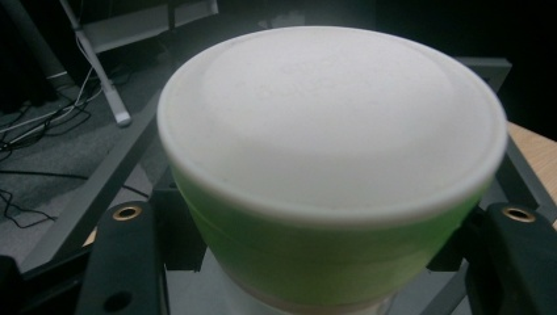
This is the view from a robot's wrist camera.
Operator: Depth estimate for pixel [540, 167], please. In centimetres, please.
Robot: 35.7
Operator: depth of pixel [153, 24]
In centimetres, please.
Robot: 158.8
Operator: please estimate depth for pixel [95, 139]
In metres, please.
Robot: 1.404
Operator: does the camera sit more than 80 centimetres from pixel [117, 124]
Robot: yes
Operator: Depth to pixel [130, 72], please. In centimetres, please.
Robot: 176.1
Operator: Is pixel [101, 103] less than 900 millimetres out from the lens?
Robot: no
